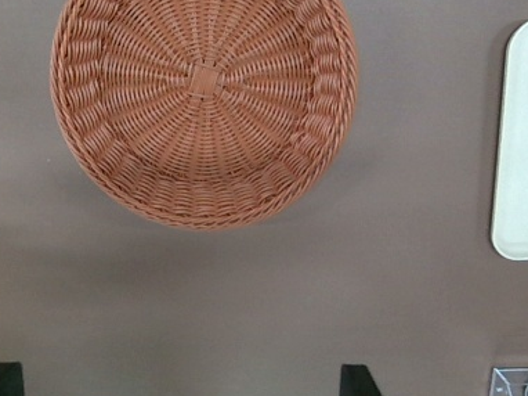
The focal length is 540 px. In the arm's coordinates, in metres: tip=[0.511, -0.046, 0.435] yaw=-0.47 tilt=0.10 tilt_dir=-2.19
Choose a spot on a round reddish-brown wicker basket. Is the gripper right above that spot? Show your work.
Round reddish-brown wicker basket: at (205, 60)
Where the gripper would land: (217, 146)
Gap right in the picture ≈ -0.011 m
Gap up in the picture ≈ 0.088 m
Picture right, in the arm's axes = (cos(yaw), sin(yaw)) = (cos(-0.47), sin(-0.47)) = (0.892, -0.453)
Picture up, in the arm's axes = (-sin(yaw), cos(yaw)) = (0.453, 0.892)
Move = gap right * picture right + gap up * picture up = -0.011 * (0.892, -0.453) + 0.088 * (0.453, 0.892) = (0.030, 0.083) m
Goal = tip + move = (0.511, -0.046) + (0.030, 0.083) = (0.541, 0.037) m
Distance to move = sqrt(0.030^2 + 0.083^2) = 0.088 m
Lined up (within 0.02 m)? 0.088 >= 0.02, so no
